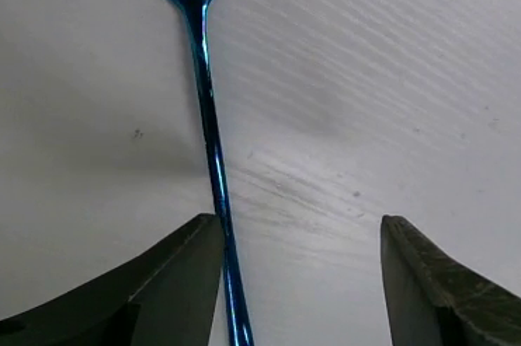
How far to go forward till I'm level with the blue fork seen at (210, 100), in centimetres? Around 3 cm to go.
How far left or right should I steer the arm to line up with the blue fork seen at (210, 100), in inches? Probably 1 in to the left.
